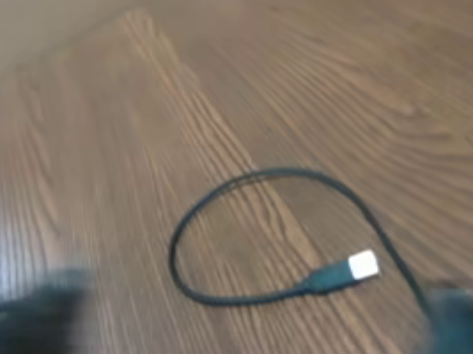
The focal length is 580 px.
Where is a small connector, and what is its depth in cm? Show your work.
Location: (358, 268)
Edge pixels: (304, 289), (376, 260)
Size in pixels = √((376 − 304)² + (289 − 260)²) = 78 px
True size ≈ 4.6 cm
Depth = focal length × true size ÷ size in pixels = 580 × 4.6 ÷ 78 = 34.2 cm
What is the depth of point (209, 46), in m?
0.636
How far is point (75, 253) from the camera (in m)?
0.438
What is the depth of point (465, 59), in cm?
46.2
